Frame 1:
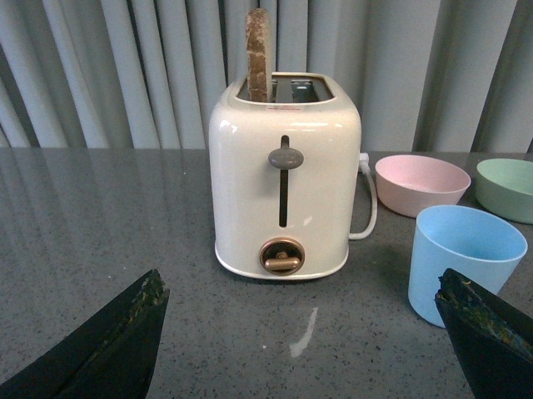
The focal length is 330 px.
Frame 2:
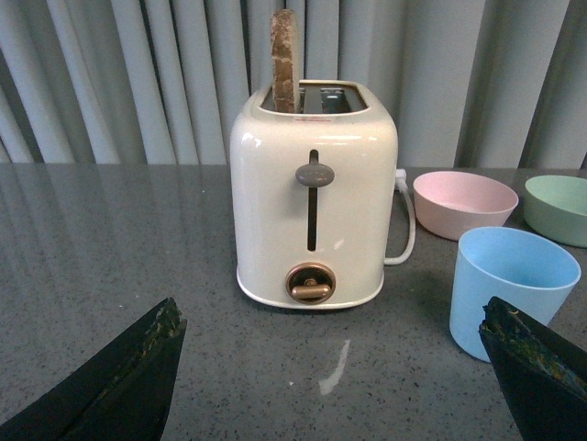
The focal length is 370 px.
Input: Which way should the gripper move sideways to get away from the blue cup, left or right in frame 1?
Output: left
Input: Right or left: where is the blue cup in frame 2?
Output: right
